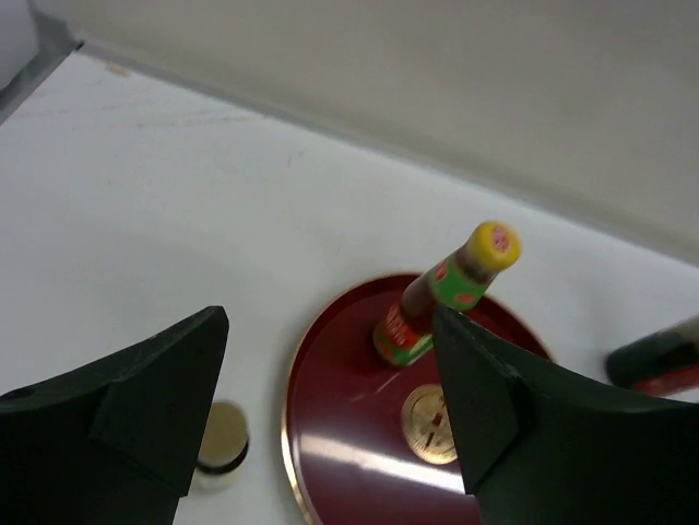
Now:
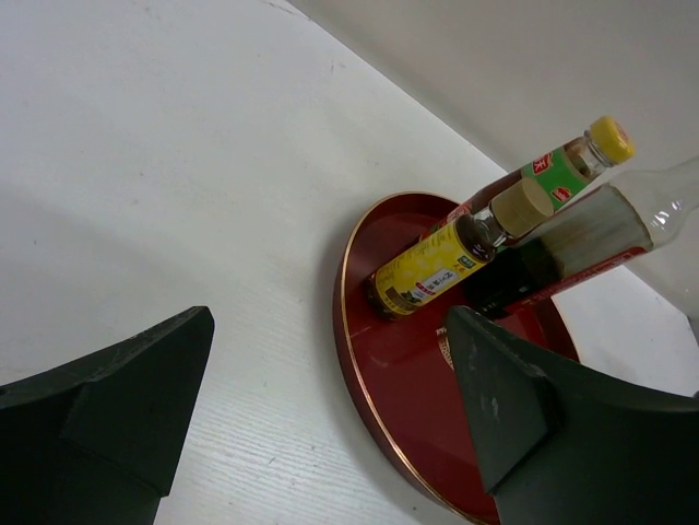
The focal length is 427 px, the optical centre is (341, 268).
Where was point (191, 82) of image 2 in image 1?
[151, 237]
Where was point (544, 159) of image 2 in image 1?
[442, 266]
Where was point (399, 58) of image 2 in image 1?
[363, 120]
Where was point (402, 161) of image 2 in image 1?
[368, 235]
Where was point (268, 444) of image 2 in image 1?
out of view
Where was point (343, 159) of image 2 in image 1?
[301, 258]
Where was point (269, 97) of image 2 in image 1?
[224, 222]
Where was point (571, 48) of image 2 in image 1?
[530, 71]
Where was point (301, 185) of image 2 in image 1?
[257, 302]
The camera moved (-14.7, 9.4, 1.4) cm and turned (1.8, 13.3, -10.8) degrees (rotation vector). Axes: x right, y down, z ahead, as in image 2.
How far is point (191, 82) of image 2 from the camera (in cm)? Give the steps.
Same point in image 1: (151, 237)
Lens distortion: small
With the camera's turn undone = (151, 237) rotated by (-1.8, -13.3, 10.8) degrees = (27, 197)
Disparity in x = 27 - 191 = -164 px
Pixels from centre = 27 - 341 = -314 px
Depth = (focal length * move right - pixels from centre * move ahead) / disparity = (427 * (-14.7) - (-314) * 1.4) / (-164) = (-6276.9 - (-439.6)) / (-164) = -5837.3 / (-164) = 35.6 cm
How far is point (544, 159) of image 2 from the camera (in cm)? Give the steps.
Same point in image 1: (442, 266)
Lens distortion: small
With the camera's turn undone = (442, 266) rotated by (-1.8, -13.3, 10.8) degrees = (339, 289)
Disparity in x = 339 - 544 = -205 px
Pixels from centre = 339 - 341 = -2 px
Depth = (focal length * move right - pixels from centre * move ahead) / disparity = (427 * (-14.7) - (-2) * 1.4) / (-205) = (-6276.9 - (-2.8)) / (-205) = -6274.1 / (-205) = 30.6 cm
